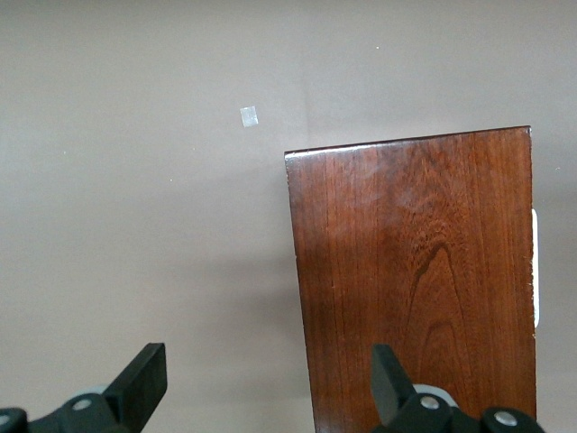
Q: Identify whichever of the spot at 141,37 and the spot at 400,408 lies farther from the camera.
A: the spot at 141,37
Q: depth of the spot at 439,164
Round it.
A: 36 centimeters
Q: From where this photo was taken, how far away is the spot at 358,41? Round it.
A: 55 centimeters
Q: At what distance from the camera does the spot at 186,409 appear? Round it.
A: 64 centimeters
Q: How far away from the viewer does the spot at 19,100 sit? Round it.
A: 57 centimeters
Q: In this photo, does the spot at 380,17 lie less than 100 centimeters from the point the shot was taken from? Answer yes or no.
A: yes
